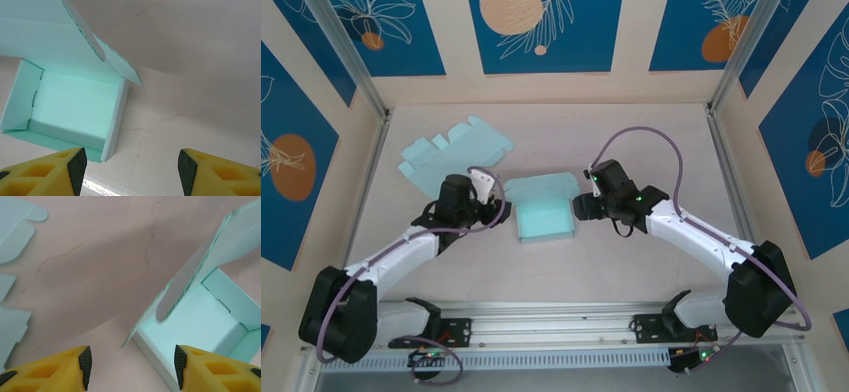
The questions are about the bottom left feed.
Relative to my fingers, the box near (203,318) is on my right.
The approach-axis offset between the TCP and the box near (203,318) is thirteen centimetres.
